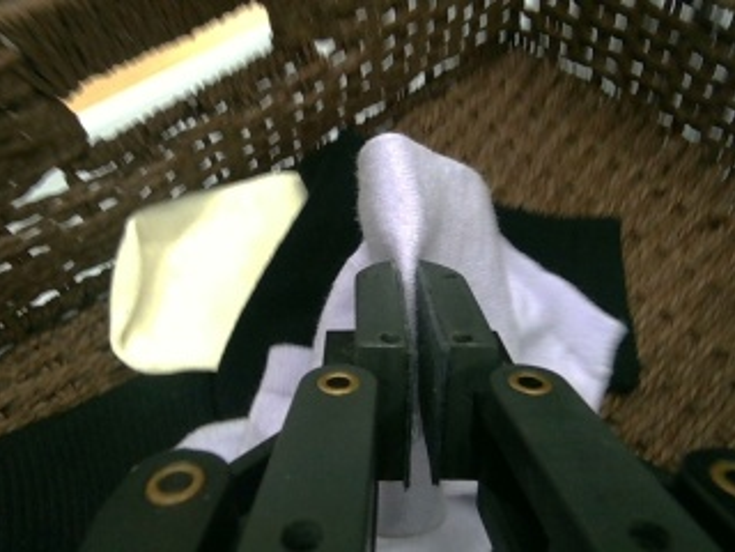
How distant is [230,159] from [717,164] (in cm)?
22.0

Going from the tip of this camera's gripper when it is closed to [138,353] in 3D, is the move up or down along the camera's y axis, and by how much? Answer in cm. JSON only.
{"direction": "down", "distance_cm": 2.1}

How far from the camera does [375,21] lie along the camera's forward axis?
0.21 meters

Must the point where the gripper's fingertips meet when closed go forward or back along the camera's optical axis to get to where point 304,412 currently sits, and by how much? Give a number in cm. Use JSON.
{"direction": "back", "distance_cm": 4.8}

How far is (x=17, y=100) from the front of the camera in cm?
14.3

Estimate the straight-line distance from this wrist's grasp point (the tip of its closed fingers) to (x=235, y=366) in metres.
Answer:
0.08

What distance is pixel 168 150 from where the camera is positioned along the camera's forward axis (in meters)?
0.18

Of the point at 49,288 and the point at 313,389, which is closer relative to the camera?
the point at 313,389

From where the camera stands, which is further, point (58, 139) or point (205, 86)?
point (205, 86)

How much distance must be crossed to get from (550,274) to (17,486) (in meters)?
0.20

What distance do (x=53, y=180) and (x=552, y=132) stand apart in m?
0.22

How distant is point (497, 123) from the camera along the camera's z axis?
0.25m

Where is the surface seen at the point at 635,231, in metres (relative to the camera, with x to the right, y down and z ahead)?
(0.116, -0.019, 0.218)

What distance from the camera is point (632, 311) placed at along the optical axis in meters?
0.20

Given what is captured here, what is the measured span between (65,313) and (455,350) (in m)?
0.19

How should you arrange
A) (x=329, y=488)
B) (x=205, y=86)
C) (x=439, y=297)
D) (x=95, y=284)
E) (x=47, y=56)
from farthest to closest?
(x=95, y=284) → (x=205, y=86) → (x=47, y=56) → (x=439, y=297) → (x=329, y=488)

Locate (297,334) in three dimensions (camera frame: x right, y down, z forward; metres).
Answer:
(-0.024, 0.020, 0.170)

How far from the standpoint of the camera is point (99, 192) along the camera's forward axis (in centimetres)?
17.5

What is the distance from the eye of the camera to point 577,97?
10.14 inches

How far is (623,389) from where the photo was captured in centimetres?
18.0

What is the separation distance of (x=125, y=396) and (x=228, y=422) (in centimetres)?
3.9

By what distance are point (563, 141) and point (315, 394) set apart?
0.720 ft

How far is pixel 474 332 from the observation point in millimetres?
83

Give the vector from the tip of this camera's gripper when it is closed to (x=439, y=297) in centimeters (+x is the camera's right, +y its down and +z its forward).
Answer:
(0.7, -0.2, -1.7)

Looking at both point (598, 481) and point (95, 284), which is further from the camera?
point (95, 284)

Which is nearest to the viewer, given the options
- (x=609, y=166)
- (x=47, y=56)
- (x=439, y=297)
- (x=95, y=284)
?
(x=439, y=297)

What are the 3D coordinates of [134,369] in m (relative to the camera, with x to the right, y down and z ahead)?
(-0.084, 0.033, 0.175)
